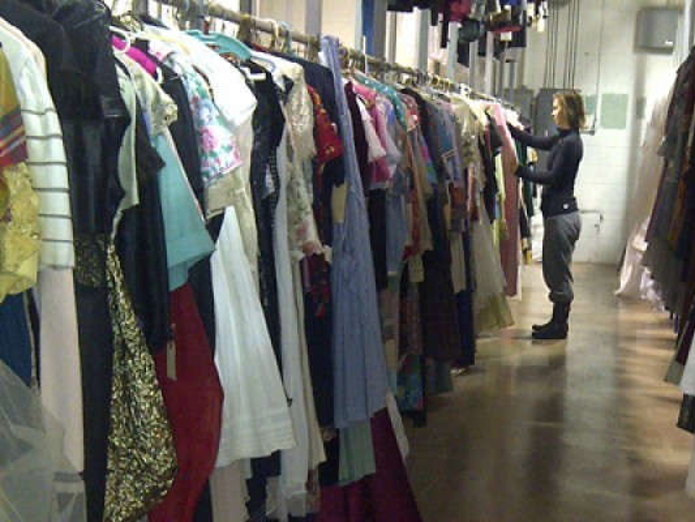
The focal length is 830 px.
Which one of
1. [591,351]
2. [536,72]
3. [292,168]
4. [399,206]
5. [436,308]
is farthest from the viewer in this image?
[536,72]

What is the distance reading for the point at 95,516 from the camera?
4.58 ft

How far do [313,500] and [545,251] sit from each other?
13.7 ft

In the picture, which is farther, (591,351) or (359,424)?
(591,351)

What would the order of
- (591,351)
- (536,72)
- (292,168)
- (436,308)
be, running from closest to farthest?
(292,168), (436,308), (591,351), (536,72)

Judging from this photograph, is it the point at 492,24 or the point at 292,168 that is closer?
the point at 292,168

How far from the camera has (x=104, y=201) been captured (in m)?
1.35

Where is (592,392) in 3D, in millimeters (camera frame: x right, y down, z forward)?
(1436, 767, 4864)

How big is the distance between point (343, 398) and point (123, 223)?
3.81 ft

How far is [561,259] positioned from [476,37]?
173 centimetres

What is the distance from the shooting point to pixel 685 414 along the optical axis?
3.12 m

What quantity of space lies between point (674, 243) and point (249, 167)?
2497mm

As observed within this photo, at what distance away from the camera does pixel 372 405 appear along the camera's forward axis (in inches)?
99.8

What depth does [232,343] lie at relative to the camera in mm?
1754

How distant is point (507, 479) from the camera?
356 cm

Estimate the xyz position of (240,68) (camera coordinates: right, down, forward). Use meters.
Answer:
(-0.25, -0.45, 1.96)

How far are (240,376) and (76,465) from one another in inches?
19.2

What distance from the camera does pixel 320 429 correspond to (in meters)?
2.42

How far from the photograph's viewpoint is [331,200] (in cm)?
242

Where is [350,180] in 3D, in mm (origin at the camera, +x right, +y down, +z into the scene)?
(8, -240, 2488)

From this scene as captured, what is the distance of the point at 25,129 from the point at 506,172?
15.8 feet

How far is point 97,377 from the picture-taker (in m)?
1.41

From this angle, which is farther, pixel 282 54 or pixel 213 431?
pixel 282 54
